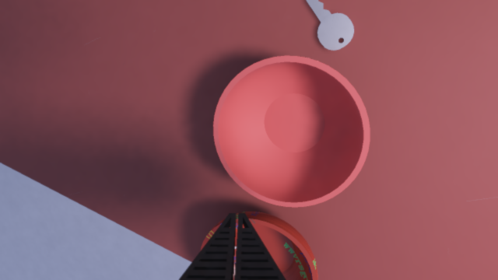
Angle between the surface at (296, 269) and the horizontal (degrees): 36
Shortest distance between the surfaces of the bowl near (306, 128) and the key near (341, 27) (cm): 2.2
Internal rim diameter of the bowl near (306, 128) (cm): 10.2
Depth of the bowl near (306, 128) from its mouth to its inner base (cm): 4.1
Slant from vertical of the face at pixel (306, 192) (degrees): 11
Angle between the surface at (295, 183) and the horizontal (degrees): 58
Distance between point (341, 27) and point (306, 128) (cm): 8.0
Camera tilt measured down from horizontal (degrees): 67
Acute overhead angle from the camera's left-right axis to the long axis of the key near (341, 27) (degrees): 44
